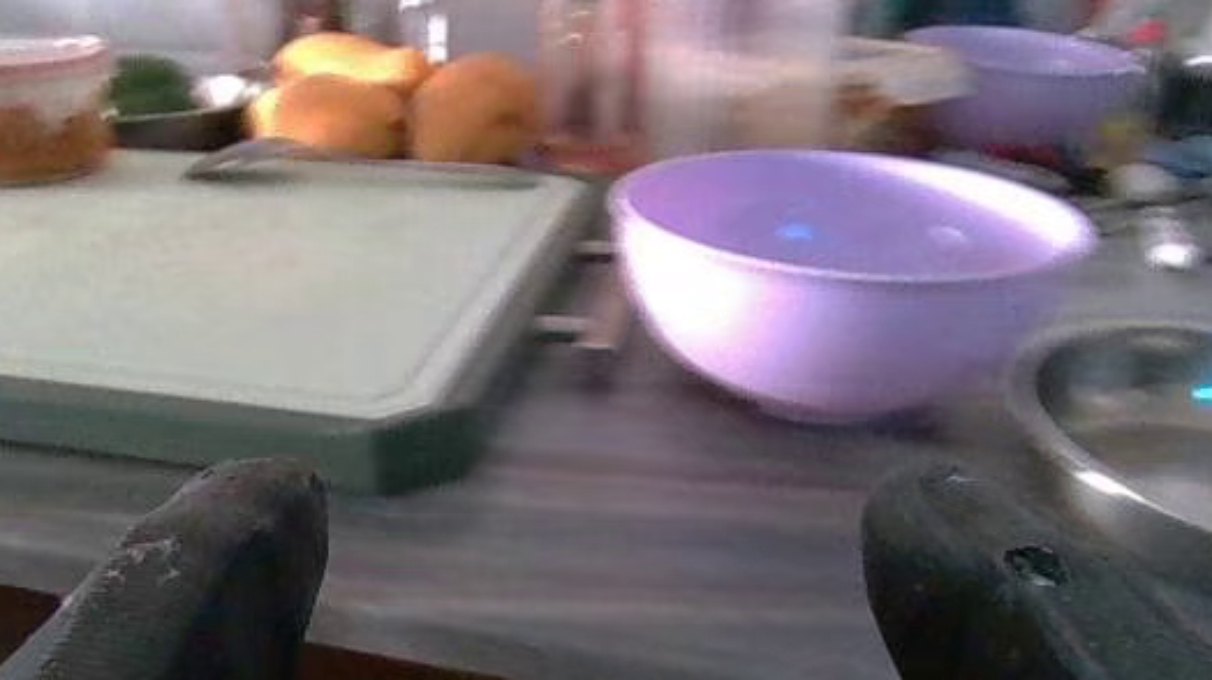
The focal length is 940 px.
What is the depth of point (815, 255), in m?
0.34
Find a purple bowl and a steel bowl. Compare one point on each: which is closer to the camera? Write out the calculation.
Purple bowl: pixel (840, 285), depth ~ 23.2 cm
Steel bowl: pixel (1148, 417), depth ~ 27.1 cm
Compare the depths: 23.2 < 27.1
Answer: purple bowl
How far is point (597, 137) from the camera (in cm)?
55.0
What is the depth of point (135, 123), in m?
0.54
